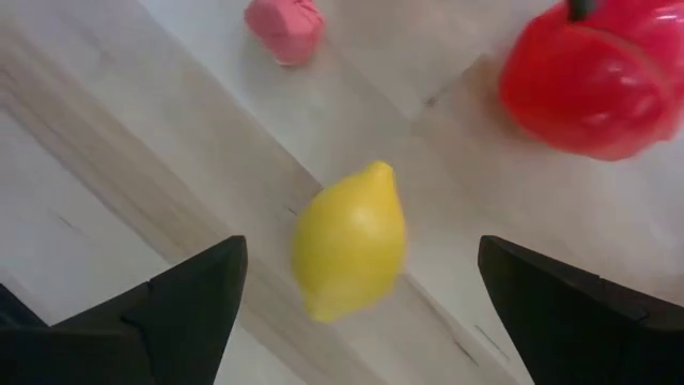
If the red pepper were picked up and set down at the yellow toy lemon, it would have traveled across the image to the left.
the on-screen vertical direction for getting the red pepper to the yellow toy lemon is down
